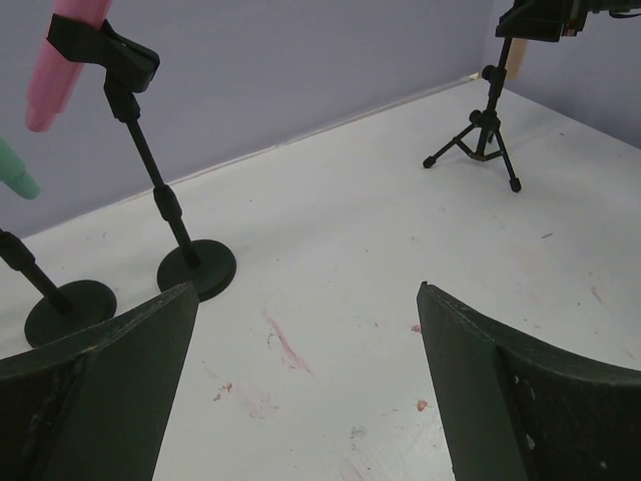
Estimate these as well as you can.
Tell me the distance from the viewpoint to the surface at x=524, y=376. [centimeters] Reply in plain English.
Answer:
From where the picture was taken, the surface at x=524, y=376 is about 7.2 centimeters away.
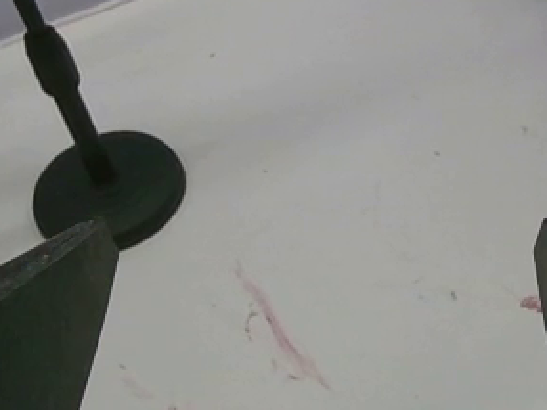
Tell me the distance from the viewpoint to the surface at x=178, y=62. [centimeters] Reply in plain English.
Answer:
From where the picture was taken, the surface at x=178, y=62 is about 66.3 centimeters away.
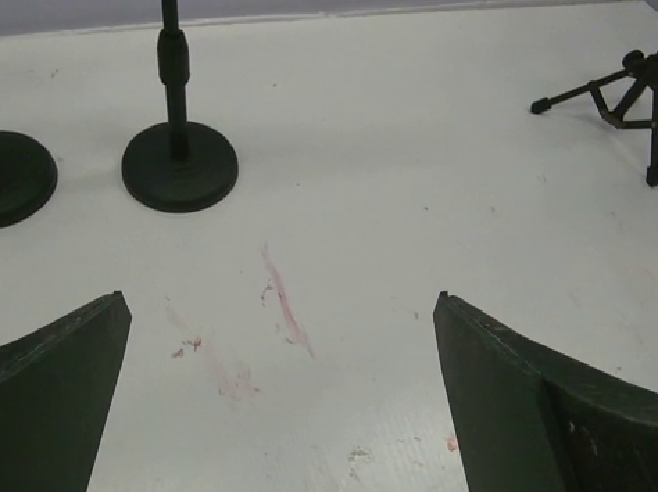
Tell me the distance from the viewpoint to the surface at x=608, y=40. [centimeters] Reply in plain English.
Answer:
From where the picture was taken, the surface at x=608, y=40 is about 79.1 centimeters away.
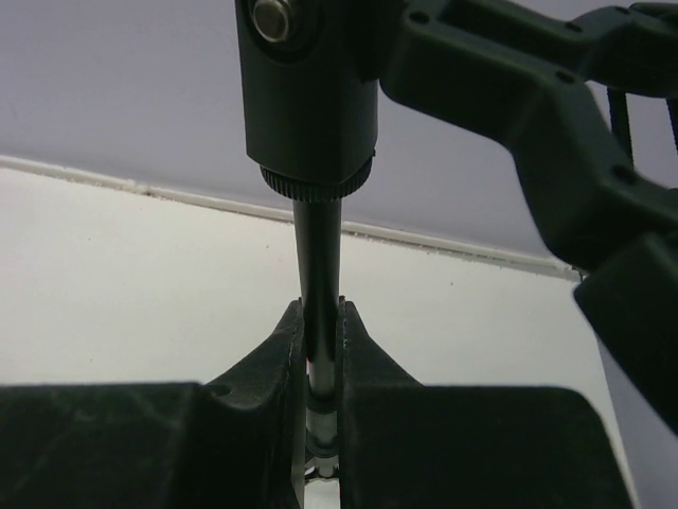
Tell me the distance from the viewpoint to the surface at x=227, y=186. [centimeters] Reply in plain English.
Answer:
From where the picture was taken, the surface at x=227, y=186 is about 47.3 centimeters away.
